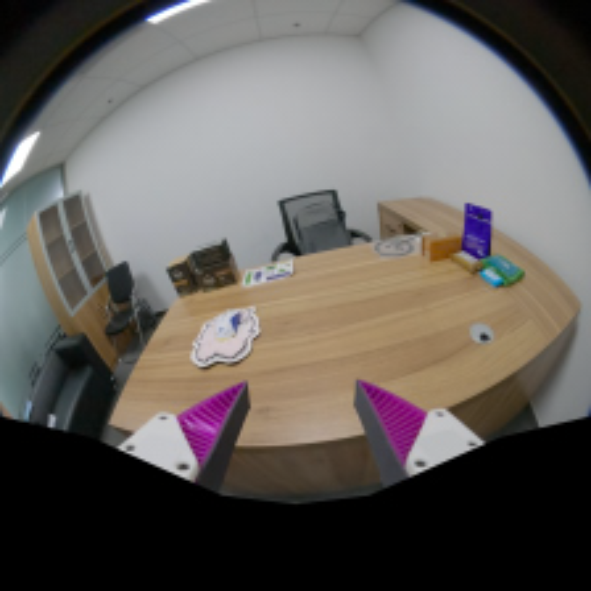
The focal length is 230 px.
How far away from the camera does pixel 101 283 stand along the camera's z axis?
1790mm

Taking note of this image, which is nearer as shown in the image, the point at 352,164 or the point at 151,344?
the point at 151,344

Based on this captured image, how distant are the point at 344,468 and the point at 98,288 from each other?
8.477ft

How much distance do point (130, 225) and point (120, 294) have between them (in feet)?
2.36

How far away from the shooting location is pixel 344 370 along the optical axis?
427 millimetres

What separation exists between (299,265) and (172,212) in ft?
5.43

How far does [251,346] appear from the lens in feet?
1.80

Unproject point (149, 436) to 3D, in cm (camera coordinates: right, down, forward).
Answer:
(-6.5, 6.2, 7.0)

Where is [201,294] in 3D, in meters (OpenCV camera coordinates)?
(-0.378, -0.003, 0.877)

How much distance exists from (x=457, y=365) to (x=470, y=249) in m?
0.51

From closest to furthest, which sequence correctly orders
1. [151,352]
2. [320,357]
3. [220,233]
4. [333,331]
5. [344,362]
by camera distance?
1. [344,362]
2. [320,357]
3. [333,331]
4. [151,352]
5. [220,233]

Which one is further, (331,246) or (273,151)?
(273,151)

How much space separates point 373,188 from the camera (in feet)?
5.90

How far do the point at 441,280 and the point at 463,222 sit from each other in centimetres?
66.4

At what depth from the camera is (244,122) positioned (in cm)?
147.7

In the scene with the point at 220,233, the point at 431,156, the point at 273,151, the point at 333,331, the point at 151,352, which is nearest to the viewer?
the point at 333,331

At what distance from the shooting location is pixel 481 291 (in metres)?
0.49

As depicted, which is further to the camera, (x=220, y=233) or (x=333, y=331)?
(x=220, y=233)

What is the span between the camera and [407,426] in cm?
8.9

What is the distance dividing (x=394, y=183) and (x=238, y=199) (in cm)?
138.8

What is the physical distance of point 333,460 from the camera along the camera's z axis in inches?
15.17

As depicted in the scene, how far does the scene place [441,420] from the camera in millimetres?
82

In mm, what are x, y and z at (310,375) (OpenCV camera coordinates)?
(28, 160, 438)
